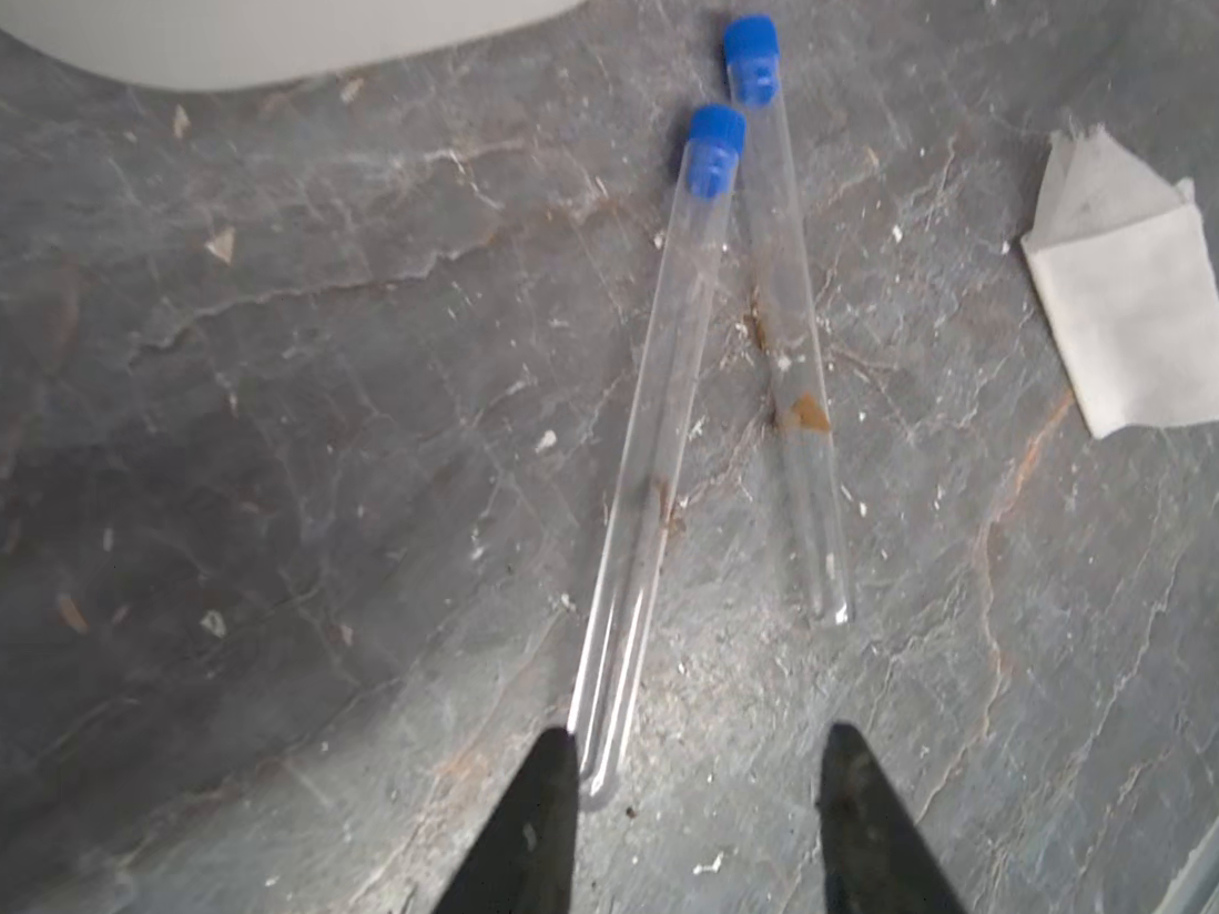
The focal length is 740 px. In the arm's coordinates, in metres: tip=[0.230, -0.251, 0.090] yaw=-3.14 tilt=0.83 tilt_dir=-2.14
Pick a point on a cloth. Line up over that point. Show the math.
Cloth: at (1140, 307)
Going straight down, the gripper lands at: (509, 665)
Error right in the image: about 0.217 m
Error up in the image: about 0.097 m
Image right, in the arm's axes = (cos(yaw), sin(yaw)) = (cos(-3.14), sin(-3.14)) = (-1.000, -0.002)
Image up, in the arm's axes = (-sin(yaw), cos(yaw)) = (0.002, -1.000)
Move = error right * image right + error up * image up = 0.217 * (-1.000, -0.002) + 0.097 * (0.002, -1.000) = (-0.217, -0.097) m
Target = tip + move = (0.230, -0.251) + (-0.217, -0.097) = (0.013, -0.348) m
Distance to move = sqrt((-0.217)^2 + (-0.097)^2) = 0.238 m
Lined up to begin with (within 0.02 m)? 0.238 >= 0.02, so no
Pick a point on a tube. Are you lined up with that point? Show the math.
Tube: at (656, 453)
Going straight down, the gripper lands at: (509, 665)
Error right in the image: about 0.035 m
Error up in the image: about 0.044 m
Image right, in the arm's axes = (cos(yaw), sin(yaw)) = (cos(-3.14), sin(-3.14)) = (-1.000, -0.002)
Image up, in the arm's axes = (-sin(yaw), cos(yaw)) = (0.002, -1.000)
Move = error right * image right + error up * image up = 0.035 * (-1.000, -0.002) + 0.044 * (0.002, -1.000) = (-0.035, -0.044) m
Target = tip + move = (0.230, -0.251) + (-0.035, -0.044) = (0.195, -0.295) m
Distance to move = sqrt((-0.035)^2 + (-0.044)^2) = 0.056 m
Lined up (within 0.02 m)? 0.056 >= 0.02, so no
